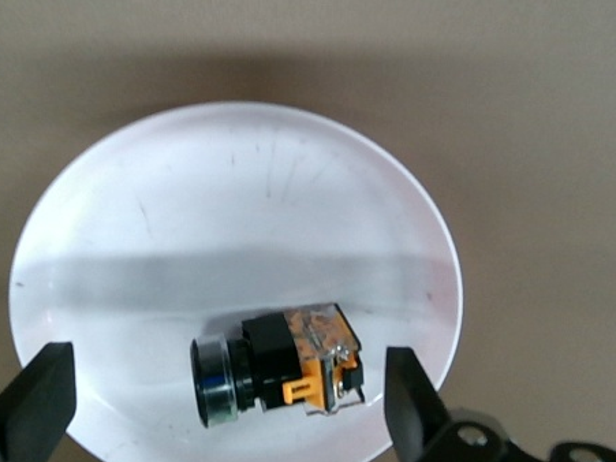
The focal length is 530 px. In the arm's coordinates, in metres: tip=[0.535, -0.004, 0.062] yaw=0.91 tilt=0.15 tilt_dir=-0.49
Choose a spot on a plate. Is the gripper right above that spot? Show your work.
Plate: at (213, 215)
Where the gripper would land: (239, 264)
Error right in the image ≈ -0.010 m
Error up in the image ≈ 0.023 m
Image right, in the arm's axes = (cos(yaw), sin(yaw)) = (cos(0.91), sin(0.91)) = (0.614, 0.790)
Image up, in the arm's axes = (-sin(yaw), cos(yaw)) = (-0.790, 0.614)
Move = error right × image right + error up × image up = -0.010 × (0.614, 0.790) + 0.023 × (-0.790, 0.614) = (-0.024, 0.006) m
New position = tip + move = (0.535, -0.004) + (-0.024, 0.006) = (0.511, 0.002) m
Distance to move = √((-0.024)² + 0.006²) = 0.025 m
Lined up (within 0.02 m)? 0.025 ≥ 0.02, so no
